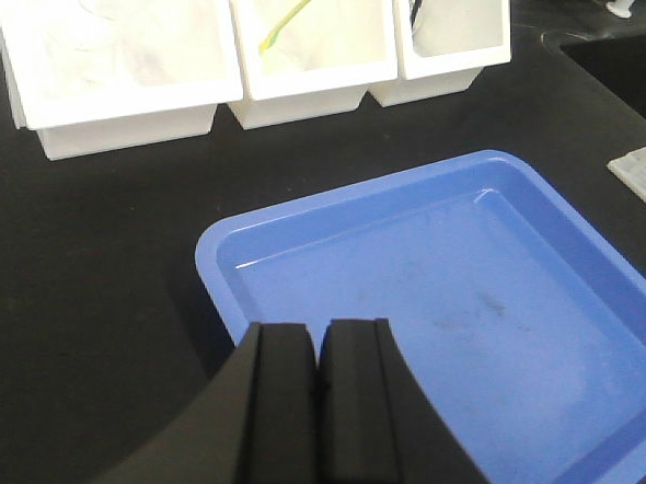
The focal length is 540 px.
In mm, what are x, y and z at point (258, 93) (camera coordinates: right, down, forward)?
(-51, -118, 426)

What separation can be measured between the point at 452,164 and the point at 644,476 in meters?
0.27

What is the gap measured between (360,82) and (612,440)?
0.33m

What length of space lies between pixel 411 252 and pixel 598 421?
17.3cm

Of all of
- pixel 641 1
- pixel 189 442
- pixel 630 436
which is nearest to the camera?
pixel 189 442

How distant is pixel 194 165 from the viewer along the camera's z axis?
44.1 centimetres

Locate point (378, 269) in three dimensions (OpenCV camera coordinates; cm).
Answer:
(4.2, 2.2, 41.7)

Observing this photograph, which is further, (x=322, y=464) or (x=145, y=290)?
(x=145, y=290)

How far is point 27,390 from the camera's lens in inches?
11.98

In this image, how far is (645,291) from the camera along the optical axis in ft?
1.43

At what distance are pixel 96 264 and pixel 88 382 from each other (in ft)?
0.27

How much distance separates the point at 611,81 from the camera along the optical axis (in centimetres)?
93.5

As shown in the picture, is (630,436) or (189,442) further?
(630,436)

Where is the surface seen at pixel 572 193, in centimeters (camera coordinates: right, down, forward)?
(25.1, -4.9, 55.2)

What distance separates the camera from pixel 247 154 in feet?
1.53

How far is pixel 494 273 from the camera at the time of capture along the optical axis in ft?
1.47

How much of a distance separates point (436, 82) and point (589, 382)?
1.079 feet

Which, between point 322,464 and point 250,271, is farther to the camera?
point 250,271

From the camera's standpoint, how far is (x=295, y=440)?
79 mm

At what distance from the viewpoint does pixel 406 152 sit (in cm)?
52.6

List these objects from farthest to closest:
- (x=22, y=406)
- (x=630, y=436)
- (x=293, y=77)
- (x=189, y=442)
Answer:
(x=293, y=77) → (x=630, y=436) → (x=22, y=406) → (x=189, y=442)

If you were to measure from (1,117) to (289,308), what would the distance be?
0.28 m

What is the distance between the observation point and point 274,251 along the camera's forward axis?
39.9cm
